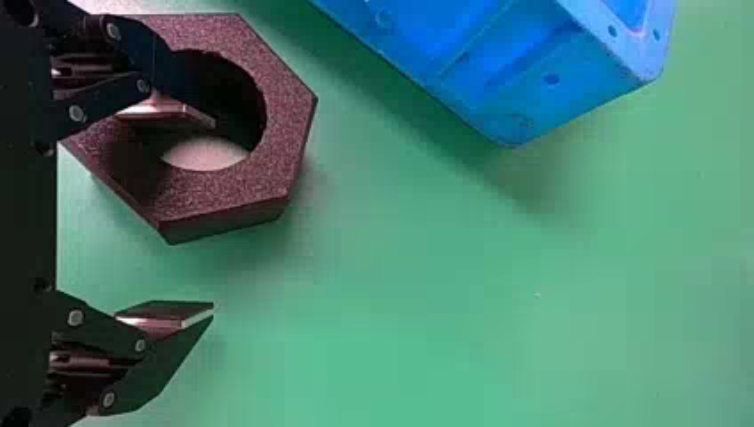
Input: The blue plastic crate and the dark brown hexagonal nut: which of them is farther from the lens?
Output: The blue plastic crate
